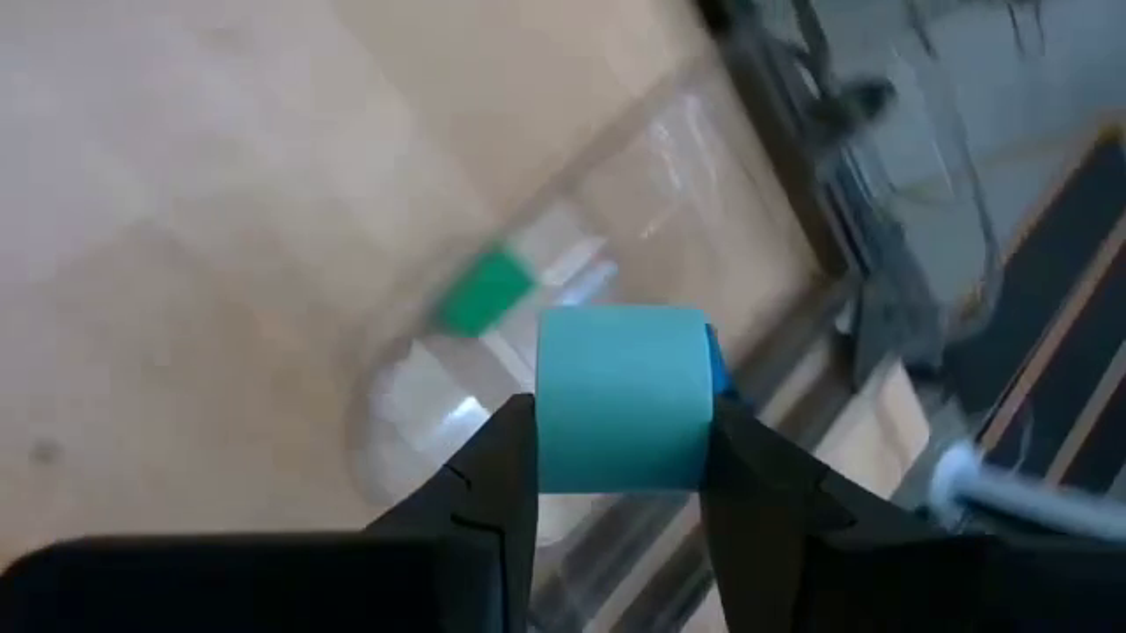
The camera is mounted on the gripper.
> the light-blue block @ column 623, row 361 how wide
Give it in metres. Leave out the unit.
0.029
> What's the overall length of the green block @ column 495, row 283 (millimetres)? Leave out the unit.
40
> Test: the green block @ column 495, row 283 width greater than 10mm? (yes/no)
yes
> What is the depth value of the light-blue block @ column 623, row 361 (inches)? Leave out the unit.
3.8
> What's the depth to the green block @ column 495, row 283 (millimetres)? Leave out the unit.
230
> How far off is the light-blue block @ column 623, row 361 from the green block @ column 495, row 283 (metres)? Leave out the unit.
0.141
